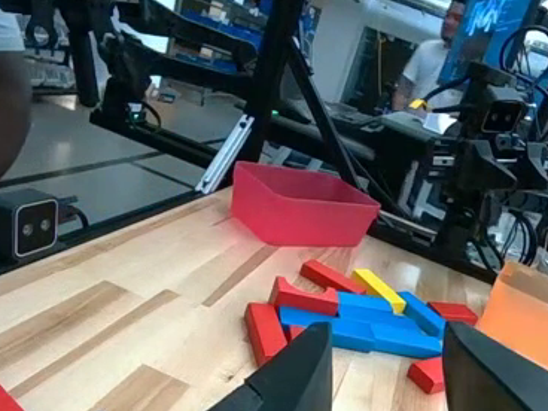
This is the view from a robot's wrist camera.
[request] For someone facing the lens head-on, which arm, left or right, could reach the yellow bar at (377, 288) without crossing their body?
[A] right [B] left
[reply] [B] left
[request] A card covers exactly one half of the image, left or right. Which half must it be if the yellow bar is hidden?
[A] right [B] left
[reply] [A] right
